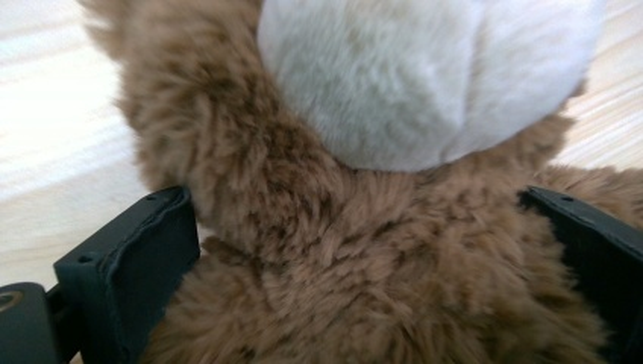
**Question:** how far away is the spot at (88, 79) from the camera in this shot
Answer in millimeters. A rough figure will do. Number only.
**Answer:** 156

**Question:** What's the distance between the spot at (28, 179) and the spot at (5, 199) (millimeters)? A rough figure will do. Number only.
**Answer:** 11

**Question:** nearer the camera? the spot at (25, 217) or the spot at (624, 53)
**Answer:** spot at (25, 217)

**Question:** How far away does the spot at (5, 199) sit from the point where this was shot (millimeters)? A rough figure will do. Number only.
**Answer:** 141

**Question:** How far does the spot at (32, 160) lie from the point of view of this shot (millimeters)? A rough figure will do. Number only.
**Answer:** 146

